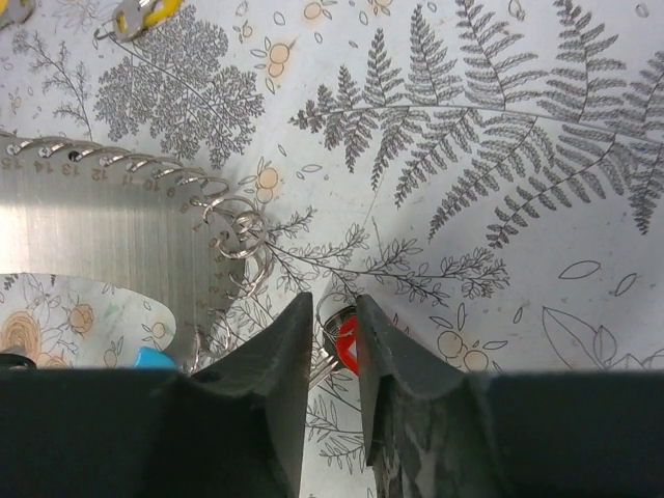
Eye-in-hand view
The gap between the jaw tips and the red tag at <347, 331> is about 1.6 cm.
